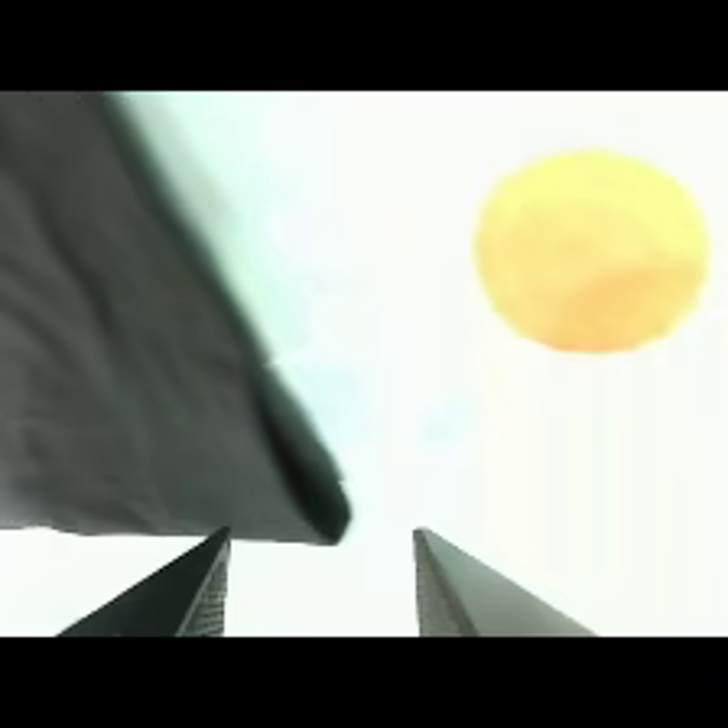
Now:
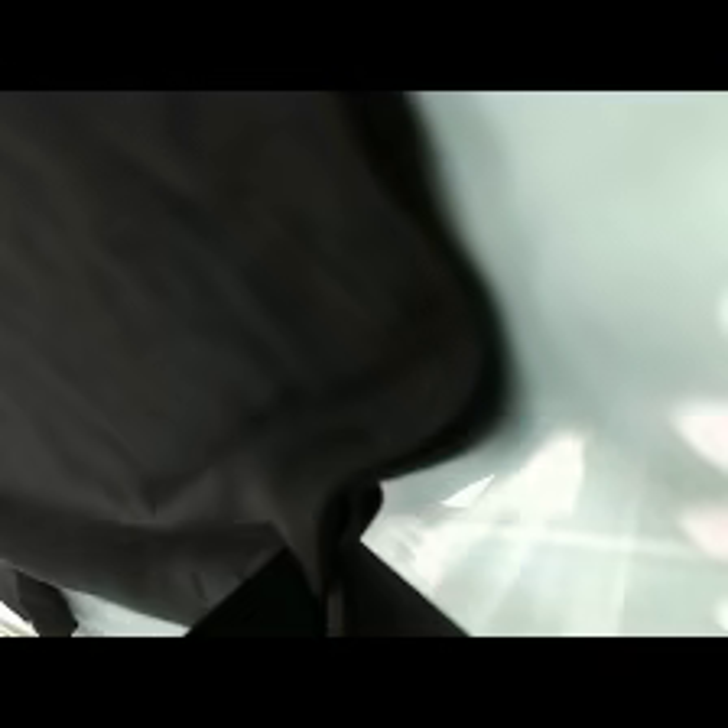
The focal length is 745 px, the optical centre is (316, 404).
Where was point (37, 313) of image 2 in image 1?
out of view
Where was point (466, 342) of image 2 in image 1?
[161, 228]
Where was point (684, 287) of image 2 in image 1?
[269, 126]
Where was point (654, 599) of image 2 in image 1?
[374, 414]
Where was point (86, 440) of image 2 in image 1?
out of view
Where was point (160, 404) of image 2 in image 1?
out of view
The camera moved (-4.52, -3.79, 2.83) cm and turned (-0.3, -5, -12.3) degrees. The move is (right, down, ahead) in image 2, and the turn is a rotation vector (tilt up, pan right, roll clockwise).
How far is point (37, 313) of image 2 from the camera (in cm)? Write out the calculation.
Same point in image 1: out of view, so can't triangulate
Estimated depth ≈ 25.2 cm
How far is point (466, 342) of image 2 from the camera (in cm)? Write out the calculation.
Same point in image 1: (161, 228)
Lens distortion: small
With the camera's turn undone = (161, 228) rotated by (0.3, 5, 12.3) degrees = (268, 204)
Shift in x = 268 - 466 = -198 px
Pixels from centre = 268 - 316 = -48 px
Depth = (focal length * move right - pixels from centre * move ahead) / shift = (745 * (-4.52) - (-48) * 2.83) / (-198) = (-3367.4 - (-135.84)) / (-198) = -3231.56 / (-198) = 16.3 cm
